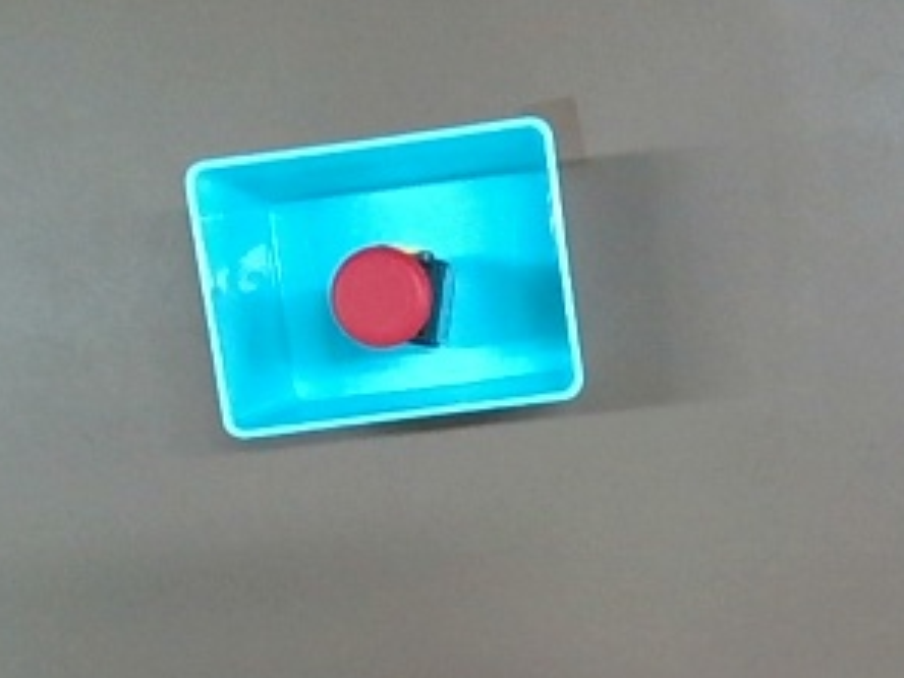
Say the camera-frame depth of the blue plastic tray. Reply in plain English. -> The depth is 0.520m.
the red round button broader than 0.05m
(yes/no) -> No
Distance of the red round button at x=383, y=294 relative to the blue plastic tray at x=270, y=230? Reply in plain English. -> Somewhere around 0.104m.
